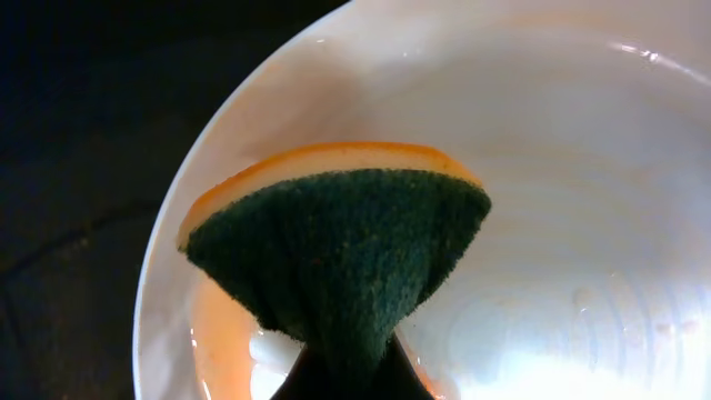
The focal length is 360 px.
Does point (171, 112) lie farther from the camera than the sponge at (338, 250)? Yep.
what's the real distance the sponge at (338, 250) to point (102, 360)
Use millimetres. Around 82 mm.
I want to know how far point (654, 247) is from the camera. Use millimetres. Around 103 mm.
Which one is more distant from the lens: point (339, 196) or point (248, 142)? Point (248, 142) is the farther one.
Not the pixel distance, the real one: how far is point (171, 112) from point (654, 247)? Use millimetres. Roughly 145 mm in a straight line.
